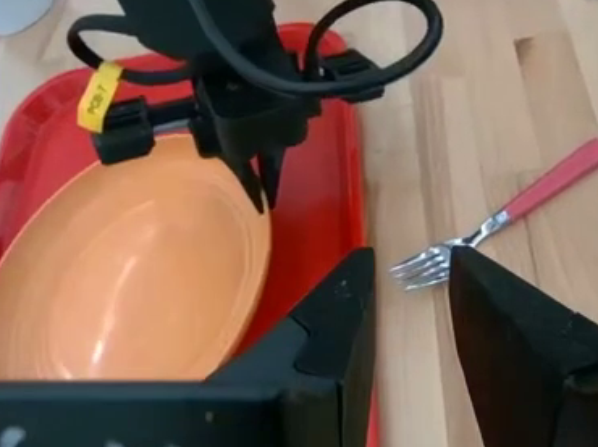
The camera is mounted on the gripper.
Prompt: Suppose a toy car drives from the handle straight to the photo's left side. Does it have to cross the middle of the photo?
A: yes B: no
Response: A

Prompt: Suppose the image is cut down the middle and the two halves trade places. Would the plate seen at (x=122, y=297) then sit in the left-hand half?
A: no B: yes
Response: A

